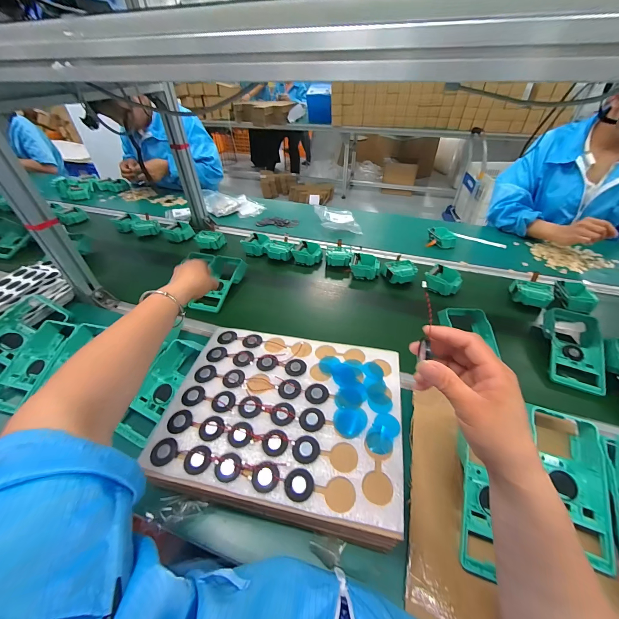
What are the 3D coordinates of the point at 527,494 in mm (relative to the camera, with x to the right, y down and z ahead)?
(172, 147, 220)

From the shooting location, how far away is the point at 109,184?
1.44 metres

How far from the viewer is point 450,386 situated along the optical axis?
0.24 meters

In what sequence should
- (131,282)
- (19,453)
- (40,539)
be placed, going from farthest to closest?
(131,282) > (19,453) > (40,539)

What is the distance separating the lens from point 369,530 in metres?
0.30

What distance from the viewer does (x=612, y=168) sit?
885 millimetres

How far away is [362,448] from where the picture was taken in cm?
35.3

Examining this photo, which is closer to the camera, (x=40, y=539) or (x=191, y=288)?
(x=40, y=539)

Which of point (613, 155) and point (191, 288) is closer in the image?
point (191, 288)

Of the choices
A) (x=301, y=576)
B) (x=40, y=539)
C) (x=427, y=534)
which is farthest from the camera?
(x=427, y=534)

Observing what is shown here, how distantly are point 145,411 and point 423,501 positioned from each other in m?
0.45

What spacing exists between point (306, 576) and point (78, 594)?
186 millimetres

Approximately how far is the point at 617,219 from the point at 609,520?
1052 mm

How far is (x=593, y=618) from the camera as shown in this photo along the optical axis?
0.21 metres

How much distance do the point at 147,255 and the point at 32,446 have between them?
97.6cm

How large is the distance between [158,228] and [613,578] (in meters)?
1.28

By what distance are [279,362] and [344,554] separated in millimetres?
258

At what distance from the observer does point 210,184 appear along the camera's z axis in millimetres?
1386

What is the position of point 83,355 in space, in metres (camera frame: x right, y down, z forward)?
(-0.250, 0.051, 0.307)

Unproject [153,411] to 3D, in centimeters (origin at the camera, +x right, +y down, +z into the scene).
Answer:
(-26.1, 17.0, 46.5)

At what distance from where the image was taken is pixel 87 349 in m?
0.31

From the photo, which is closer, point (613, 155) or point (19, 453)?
point (19, 453)

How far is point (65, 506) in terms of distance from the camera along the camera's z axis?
20.2 cm
